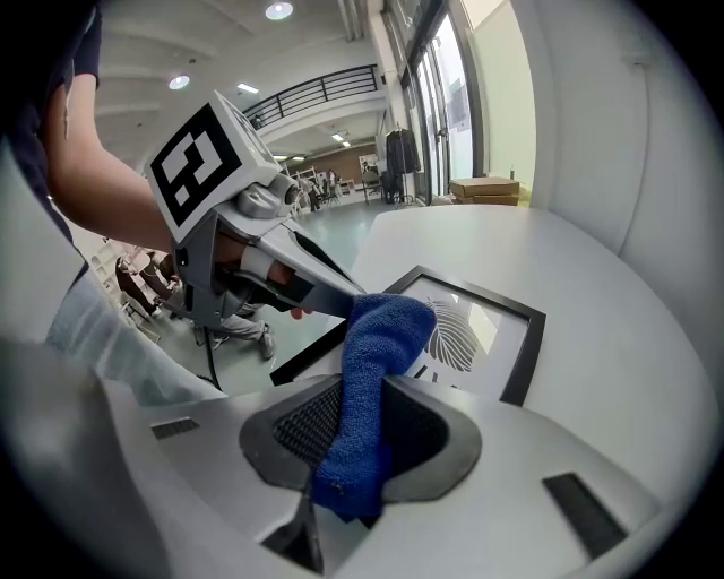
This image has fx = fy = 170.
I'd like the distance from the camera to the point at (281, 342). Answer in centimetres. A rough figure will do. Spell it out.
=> one hundred sixteen centimetres
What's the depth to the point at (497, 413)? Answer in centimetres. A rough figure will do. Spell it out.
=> five centimetres
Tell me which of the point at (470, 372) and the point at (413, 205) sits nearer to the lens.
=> the point at (470, 372)
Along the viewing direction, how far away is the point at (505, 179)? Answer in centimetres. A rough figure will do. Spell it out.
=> fifty-six centimetres
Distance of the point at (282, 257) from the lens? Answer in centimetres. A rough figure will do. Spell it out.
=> ten centimetres
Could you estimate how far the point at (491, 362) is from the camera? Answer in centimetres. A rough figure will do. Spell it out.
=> ten centimetres
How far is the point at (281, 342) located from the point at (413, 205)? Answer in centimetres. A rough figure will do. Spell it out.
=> three hundred forty-two centimetres
